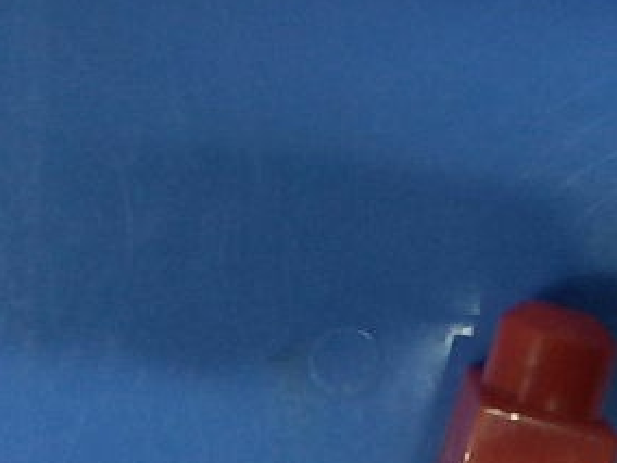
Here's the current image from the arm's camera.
Prompt: What's the depth of the surface at (485, 368) in this frame?
Response: 22.4 cm.

Prompt: What's the depth of the surface at (429, 398) in this frame?
Response: 23.8 cm.

Prompt: What's the depth of the surface at (385, 433) in this frame?
Response: 24.0 cm.

Prompt: What's the depth of the surface at (116, 381) in this frame?
Response: 24.2 cm.

Prompt: What's the depth of the surface at (392, 455) in this frame?
Response: 24.1 cm.

